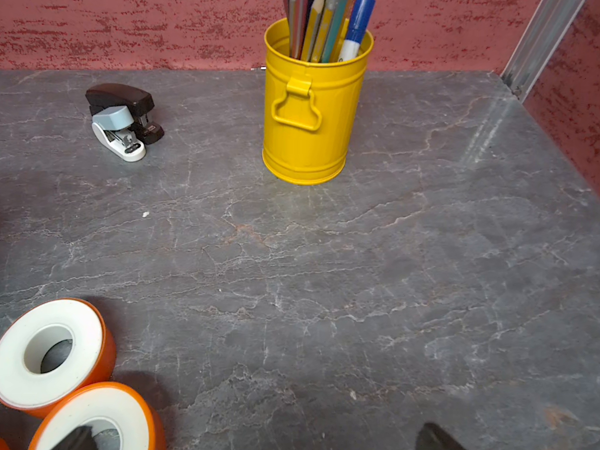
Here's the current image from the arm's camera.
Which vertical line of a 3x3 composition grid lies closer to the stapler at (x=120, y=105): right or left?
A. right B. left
B.

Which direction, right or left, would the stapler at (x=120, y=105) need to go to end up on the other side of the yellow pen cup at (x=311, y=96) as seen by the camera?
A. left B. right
B.

